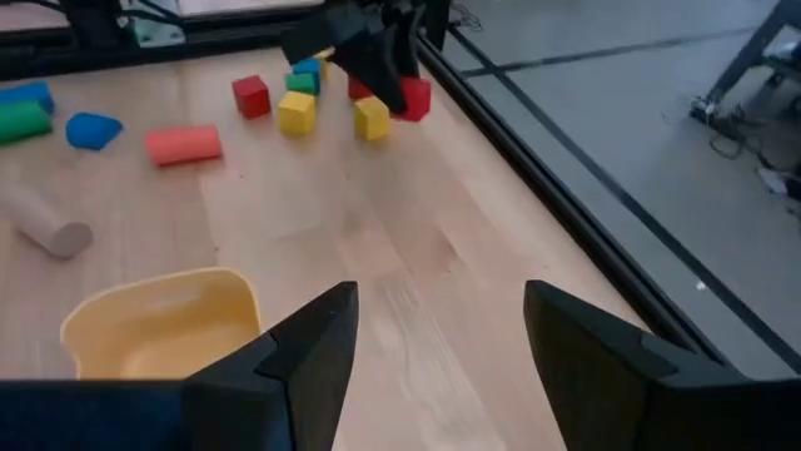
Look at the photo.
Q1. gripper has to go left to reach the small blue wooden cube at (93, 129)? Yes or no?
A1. yes

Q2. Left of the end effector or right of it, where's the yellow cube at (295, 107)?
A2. Left, judging by the image.

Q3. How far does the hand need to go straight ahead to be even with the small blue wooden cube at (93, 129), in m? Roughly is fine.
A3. Looks like 0.29 m.

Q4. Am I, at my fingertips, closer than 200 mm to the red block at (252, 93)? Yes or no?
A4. no

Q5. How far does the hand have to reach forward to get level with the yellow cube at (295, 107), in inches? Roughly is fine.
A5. Still 13 in.

